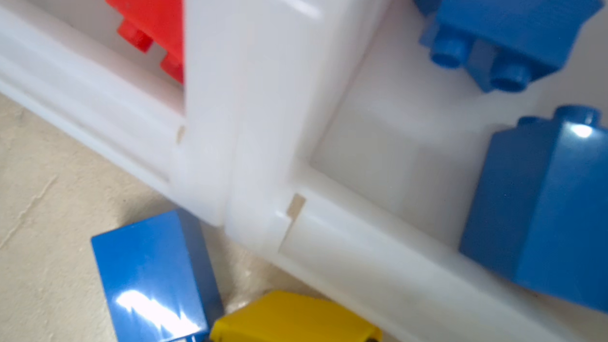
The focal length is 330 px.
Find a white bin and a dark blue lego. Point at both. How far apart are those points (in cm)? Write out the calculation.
White bin: pixel (357, 224), depth ≈ 7.0 cm
Dark blue lego: pixel (583, 194), depth ≈ 7.5 cm
Offset across the image ≈ 5.3 cm
Depth offset = 7.5 − 7.0 = 0.5 cm
Total distance = √(offset across the image² + depth offset²) = √(5.3² + 0.5²) = 5.3 cm
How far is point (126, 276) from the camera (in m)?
0.11
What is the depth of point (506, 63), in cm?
8.1
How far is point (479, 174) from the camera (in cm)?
10.7
